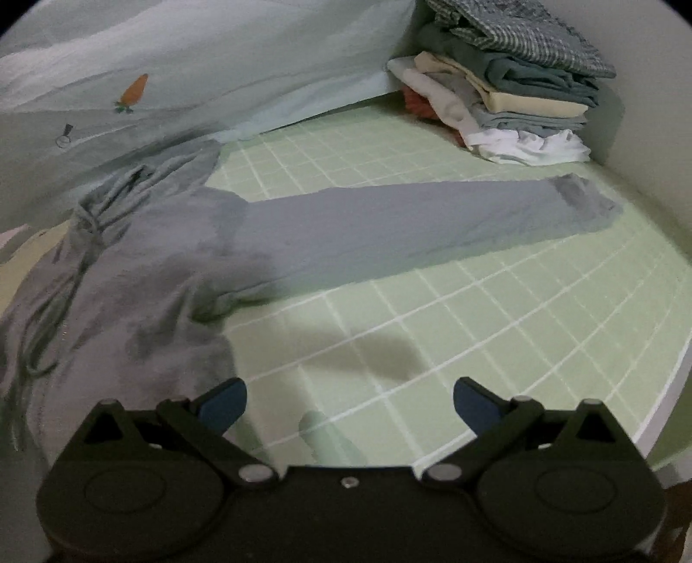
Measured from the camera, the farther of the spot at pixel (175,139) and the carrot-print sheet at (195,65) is the spot at pixel (175,139).
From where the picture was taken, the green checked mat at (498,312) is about 0.229 metres away.
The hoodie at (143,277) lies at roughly 0.234 metres from the camera.
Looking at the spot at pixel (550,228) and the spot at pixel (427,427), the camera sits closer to the spot at pixel (427,427).
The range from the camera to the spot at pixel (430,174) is 0.369 metres.
